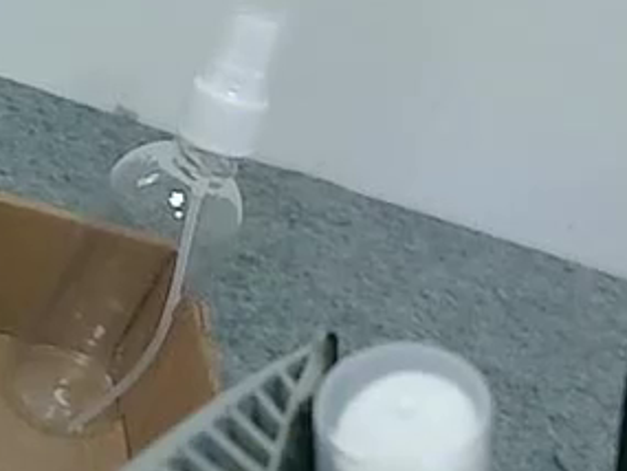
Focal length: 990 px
1. I'd like the distance from the camera to the point at <159, 113>.
0.630 m
2. Which of the point at <80, 128> and the point at <502, 89> is at the front, depth-wise?
the point at <80, 128>
3. How far is the point at <278, 399> from where the picture was taken?
0.117 m
4. Is the point at <601, 216> nearer the camera than the point at <366, 452>, or is it the reverse?
the point at <366, 452>
5. Kindly provide the distance between the point at <502, 89> and the point at <247, 401>.
0.596 m
6. how far is it the point at <601, 216> to the point at <366, 452>
0.703 m
7. Depth estimate for the point at <247, 401>, please.
0.113 m
